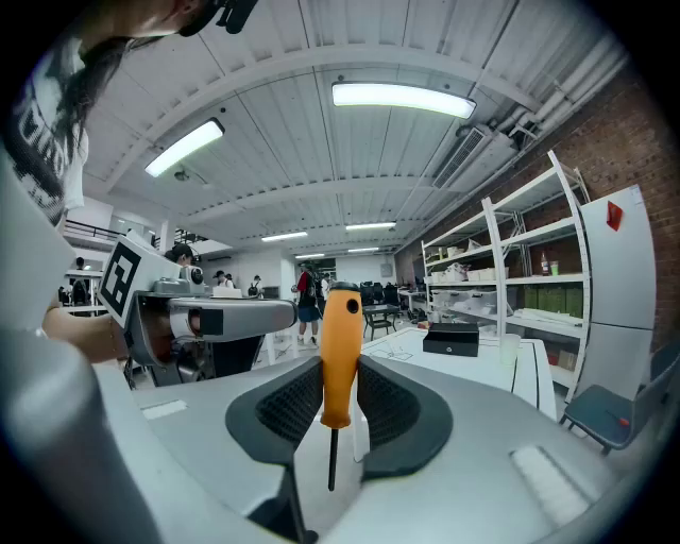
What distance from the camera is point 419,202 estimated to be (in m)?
3.431

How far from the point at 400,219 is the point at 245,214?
406.6 cm

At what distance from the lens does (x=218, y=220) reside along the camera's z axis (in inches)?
125.98

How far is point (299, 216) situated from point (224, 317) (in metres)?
4.066

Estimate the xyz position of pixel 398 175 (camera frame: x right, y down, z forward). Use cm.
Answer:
(105.5, -174.4, 247.8)

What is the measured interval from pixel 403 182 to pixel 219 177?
10.054 feet

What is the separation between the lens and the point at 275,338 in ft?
11.177

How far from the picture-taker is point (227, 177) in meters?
2.032

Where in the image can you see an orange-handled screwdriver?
[341, 345]

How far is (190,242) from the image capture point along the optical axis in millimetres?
4640

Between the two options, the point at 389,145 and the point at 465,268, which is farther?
the point at 465,268

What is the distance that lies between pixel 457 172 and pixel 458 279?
5.599ft

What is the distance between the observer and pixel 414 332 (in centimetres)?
95.2

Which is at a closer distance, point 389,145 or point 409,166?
point 389,145

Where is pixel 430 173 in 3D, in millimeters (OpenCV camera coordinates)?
(1630, -1797, 2355)

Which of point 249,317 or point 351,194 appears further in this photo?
point 351,194

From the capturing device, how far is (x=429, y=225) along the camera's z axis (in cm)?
400.9

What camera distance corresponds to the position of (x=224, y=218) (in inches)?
125.52
